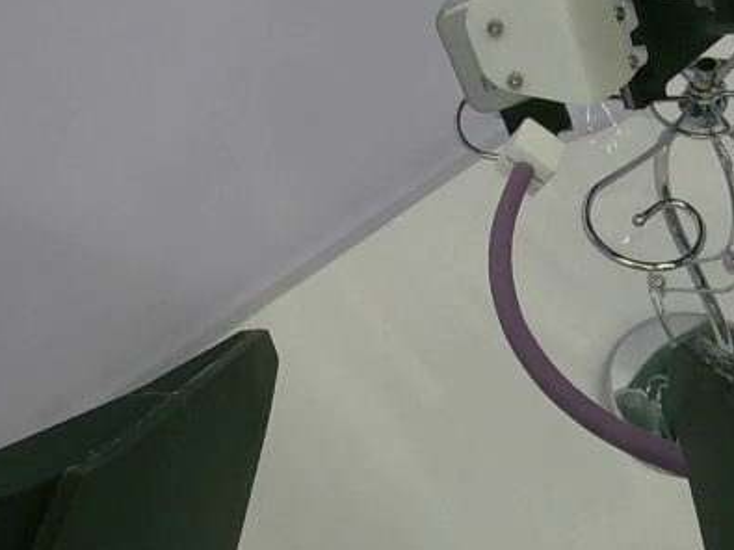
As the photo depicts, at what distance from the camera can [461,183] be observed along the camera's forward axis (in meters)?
0.82

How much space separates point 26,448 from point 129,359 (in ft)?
2.38

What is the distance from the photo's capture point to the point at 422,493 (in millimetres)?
606

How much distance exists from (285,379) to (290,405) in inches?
1.23

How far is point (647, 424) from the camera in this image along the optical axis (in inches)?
21.95

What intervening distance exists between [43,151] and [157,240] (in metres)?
0.14

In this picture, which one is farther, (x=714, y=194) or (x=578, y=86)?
(x=714, y=194)

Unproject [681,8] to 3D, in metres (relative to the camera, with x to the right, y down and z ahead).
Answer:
(0.121, -0.103, 0.264)

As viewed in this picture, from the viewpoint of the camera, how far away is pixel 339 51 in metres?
0.70

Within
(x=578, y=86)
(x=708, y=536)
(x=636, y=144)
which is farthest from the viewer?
(x=636, y=144)

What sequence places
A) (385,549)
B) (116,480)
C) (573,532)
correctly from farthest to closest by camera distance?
(385,549) → (573,532) → (116,480)

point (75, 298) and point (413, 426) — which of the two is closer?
point (413, 426)

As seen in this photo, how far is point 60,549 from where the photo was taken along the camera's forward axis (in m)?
0.08

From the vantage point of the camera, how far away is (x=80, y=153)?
64.1 cm

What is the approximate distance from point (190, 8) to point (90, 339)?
0.34 metres

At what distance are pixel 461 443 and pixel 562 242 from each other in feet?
0.77

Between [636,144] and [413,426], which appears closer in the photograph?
[413,426]

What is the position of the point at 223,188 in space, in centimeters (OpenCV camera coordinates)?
(-13.7, -8.4, 72.9)

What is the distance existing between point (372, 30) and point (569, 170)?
25.9 centimetres

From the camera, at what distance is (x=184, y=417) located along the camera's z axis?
0.363 feet

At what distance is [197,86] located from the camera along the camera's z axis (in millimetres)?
657

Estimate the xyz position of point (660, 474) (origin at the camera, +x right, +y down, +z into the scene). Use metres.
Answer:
(0.232, 0.158, 0.550)

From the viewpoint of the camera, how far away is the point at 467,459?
2.003ft
